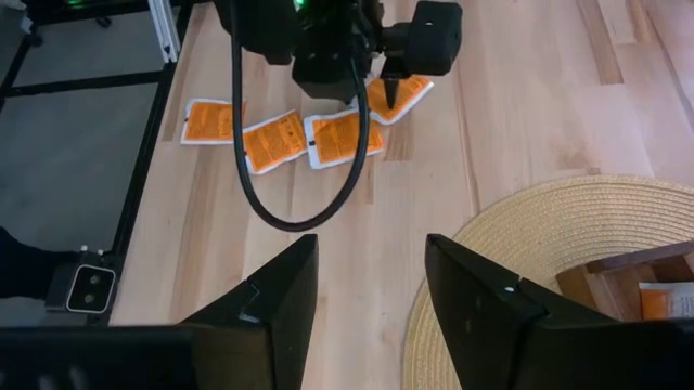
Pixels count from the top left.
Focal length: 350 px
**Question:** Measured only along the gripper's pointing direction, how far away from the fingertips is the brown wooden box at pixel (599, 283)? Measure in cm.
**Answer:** 12.3

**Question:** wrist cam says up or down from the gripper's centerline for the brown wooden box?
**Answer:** down

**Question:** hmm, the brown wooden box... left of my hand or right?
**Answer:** right

